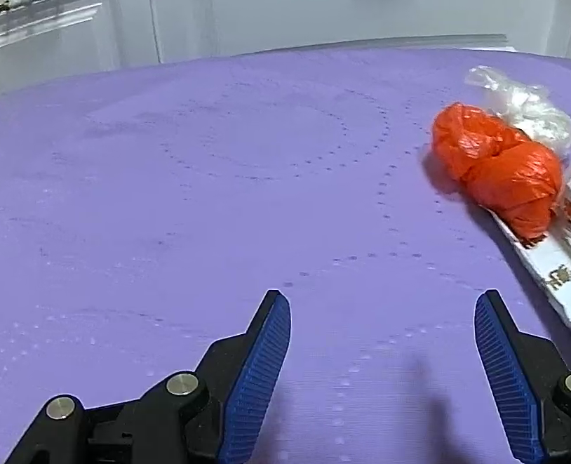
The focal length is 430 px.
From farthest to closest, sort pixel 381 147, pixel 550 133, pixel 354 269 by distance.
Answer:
pixel 381 147 > pixel 550 133 > pixel 354 269

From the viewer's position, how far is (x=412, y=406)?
0.485ft

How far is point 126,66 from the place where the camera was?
0.65m

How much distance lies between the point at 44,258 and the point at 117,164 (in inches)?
3.46

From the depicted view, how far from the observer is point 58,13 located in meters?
0.56

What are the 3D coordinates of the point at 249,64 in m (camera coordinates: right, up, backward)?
(-0.039, 0.155, -0.386)

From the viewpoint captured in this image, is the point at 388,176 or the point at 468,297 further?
the point at 388,176

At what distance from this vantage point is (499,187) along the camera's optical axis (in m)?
0.19

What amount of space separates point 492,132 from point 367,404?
0.16 metres

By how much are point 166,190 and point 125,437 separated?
0.19 meters

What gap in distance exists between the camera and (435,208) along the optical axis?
0.22 meters

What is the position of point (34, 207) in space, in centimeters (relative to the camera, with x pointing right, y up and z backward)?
(-17.1, 1.2, -25.5)

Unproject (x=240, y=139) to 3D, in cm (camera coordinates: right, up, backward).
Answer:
(-3.2, 6.2, -29.0)

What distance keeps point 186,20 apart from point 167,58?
73 millimetres

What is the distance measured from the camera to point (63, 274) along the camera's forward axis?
0.21 metres

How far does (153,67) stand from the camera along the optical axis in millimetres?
403

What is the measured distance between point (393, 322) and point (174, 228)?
12.5cm

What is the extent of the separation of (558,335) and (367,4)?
665 mm

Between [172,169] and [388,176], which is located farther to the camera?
[172,169]

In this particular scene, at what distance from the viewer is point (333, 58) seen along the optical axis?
1.257ft

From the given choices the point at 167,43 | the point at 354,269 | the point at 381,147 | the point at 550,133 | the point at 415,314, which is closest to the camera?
the point at 415,314

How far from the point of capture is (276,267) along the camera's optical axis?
205 mm

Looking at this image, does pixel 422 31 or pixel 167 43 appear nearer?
pixel 167 43
